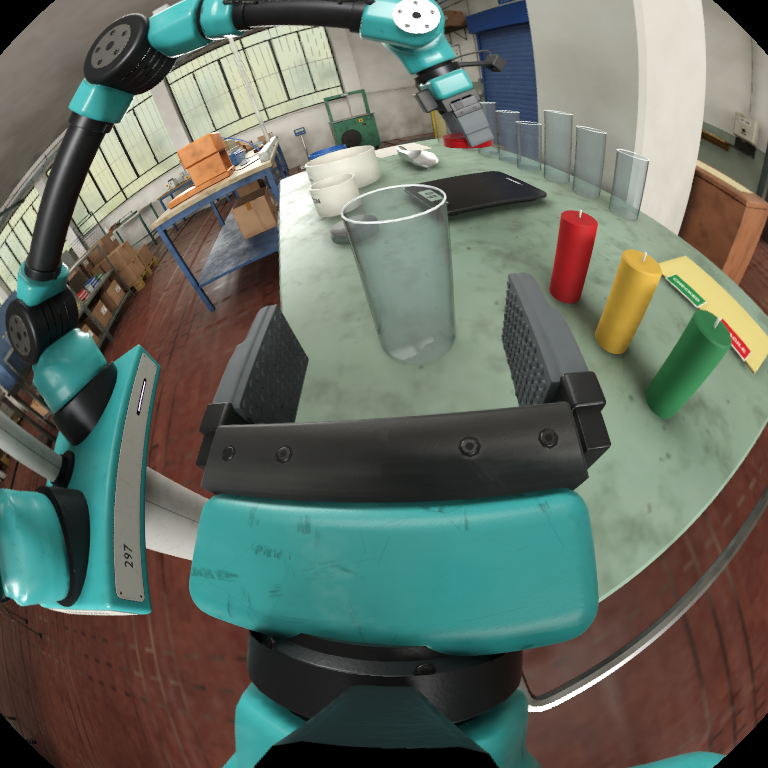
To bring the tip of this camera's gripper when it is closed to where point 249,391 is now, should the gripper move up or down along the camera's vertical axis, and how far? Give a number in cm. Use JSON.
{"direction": "down", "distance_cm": 3.0}

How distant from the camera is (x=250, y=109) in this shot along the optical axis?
3.941 m

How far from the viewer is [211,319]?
2003 millimetres

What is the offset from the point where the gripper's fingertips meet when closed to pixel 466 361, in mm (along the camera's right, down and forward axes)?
(64, 9, 121)

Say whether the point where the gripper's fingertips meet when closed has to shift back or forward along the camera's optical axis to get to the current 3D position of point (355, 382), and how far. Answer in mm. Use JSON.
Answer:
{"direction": "forward", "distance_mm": 131}

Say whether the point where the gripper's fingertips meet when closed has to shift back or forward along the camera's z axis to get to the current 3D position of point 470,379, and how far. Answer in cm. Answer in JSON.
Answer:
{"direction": "forward", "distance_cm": 10.9}

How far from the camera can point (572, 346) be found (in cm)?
7.9

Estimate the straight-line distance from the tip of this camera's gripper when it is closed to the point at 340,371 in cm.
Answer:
14.9

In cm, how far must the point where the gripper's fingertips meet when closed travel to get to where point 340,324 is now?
19.0

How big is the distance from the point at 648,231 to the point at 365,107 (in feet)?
21.055

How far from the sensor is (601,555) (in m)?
0.138

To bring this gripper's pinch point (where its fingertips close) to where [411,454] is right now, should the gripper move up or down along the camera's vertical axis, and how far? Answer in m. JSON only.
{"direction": "down", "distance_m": 0.043}

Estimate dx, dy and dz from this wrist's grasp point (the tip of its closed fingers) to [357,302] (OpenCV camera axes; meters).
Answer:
(-0.034, -0.062, 0.196)

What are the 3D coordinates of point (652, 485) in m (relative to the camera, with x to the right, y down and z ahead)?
(0.194, 0.073, 0.151)

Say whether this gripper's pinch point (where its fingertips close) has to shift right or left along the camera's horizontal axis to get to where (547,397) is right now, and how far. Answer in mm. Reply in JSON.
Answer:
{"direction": "right", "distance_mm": 43}

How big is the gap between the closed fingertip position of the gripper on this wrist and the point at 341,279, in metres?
0.259

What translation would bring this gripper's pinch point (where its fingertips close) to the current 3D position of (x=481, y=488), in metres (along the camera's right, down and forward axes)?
(0.015, 0.048, -0.072)

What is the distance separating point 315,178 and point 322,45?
22.490 ft

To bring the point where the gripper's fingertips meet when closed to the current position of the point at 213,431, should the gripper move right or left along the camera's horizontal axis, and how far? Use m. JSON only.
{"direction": "left", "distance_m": 0.059}

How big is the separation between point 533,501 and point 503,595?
0.019 m
